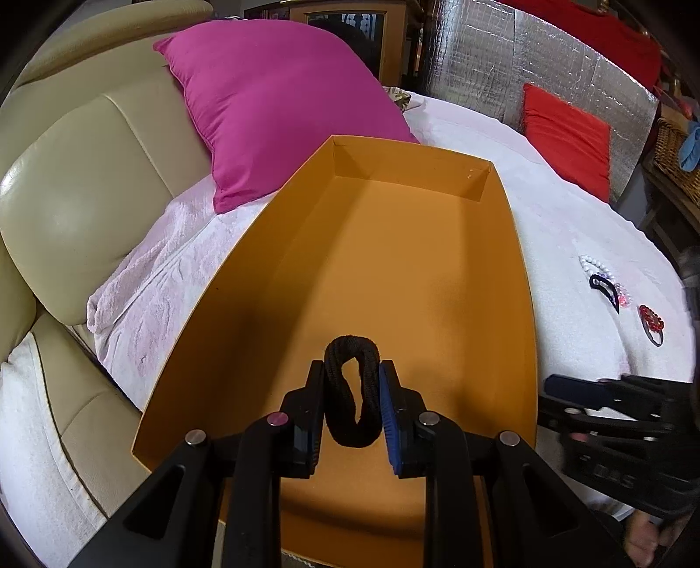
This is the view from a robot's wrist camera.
Which is nearer to the camera, would you say: the spot at pixel [423, 147] or the spot at pixel [460, 311]?
The spot at pixel [460, 311].
How far off is the spot at pixel [234, 502] from whoever took this picture?
4.4 centimeters.
What's the depth to the spot at pixel [423, 91]?
82.5 centimeters.
Say whether the spot at pixel [239, 208] sits closer to the lens than the spot at pixel [487, 254] does.
No.
